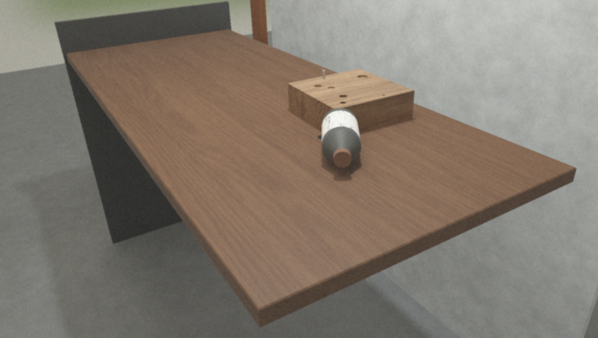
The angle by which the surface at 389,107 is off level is 90°.
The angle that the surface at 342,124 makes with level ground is 3°.
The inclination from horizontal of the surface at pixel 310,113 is 90°.
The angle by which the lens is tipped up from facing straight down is 62°.
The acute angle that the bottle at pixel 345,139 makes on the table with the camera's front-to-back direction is 4°.
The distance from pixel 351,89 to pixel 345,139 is 24 cm.
